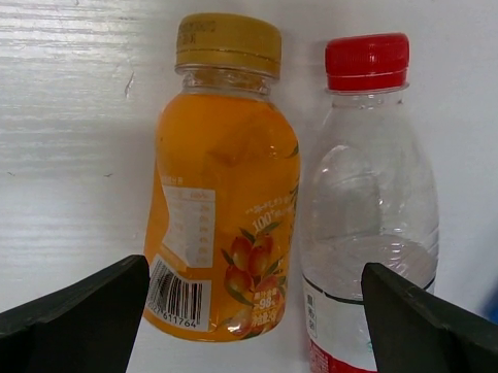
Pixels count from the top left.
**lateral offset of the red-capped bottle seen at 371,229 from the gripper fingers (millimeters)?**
48 millimeters right.

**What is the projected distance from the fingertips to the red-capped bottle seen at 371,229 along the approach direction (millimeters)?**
22 millimeters.

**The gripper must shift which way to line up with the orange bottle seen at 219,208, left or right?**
Left.

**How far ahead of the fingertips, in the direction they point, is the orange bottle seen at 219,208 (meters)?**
0.008 meters.

